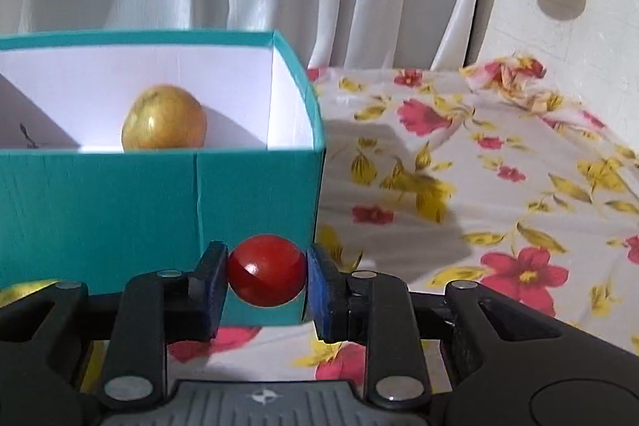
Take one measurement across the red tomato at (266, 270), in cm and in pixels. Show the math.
Physical size ≈ 2.2 cm
Opposite edges: (266, 234), (266, 307)
Size in the image = 307 - 234 = 73 px
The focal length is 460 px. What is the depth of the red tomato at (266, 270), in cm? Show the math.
Distance = focal length × physical size / size in the image = 460 × 2.2 / 73 = 13.9 cm
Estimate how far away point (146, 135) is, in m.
0.338
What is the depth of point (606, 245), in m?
0.296
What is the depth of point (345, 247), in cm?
30.0
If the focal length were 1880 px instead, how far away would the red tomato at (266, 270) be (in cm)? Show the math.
Distance = focal length × physical size / size in the image = 1880 × 2.2 / 73 = 56.7 cm
